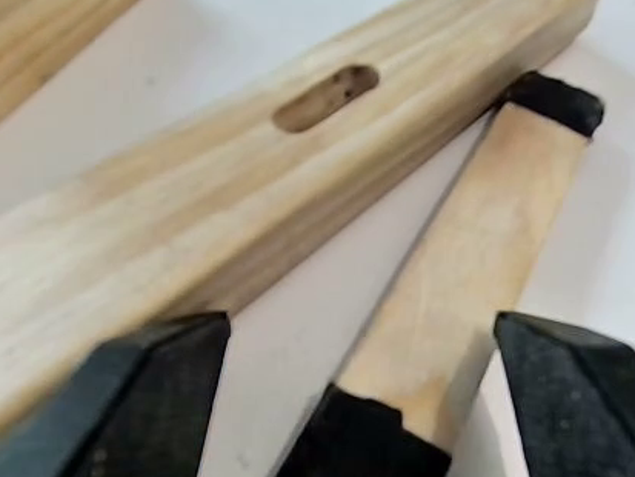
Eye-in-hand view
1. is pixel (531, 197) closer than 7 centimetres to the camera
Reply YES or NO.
NO
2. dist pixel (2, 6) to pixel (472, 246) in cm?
About 14.0 centimetres apart.
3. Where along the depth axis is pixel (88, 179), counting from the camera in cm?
Close to 10.7 centimetres.
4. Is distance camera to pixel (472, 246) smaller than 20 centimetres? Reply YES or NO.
YES
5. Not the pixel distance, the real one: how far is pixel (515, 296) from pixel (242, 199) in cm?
About 6.6 centimetres, straight-line.
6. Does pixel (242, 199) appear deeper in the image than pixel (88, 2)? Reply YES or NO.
NO
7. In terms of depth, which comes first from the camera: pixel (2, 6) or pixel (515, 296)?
Pixel (515, 296) sits closer.
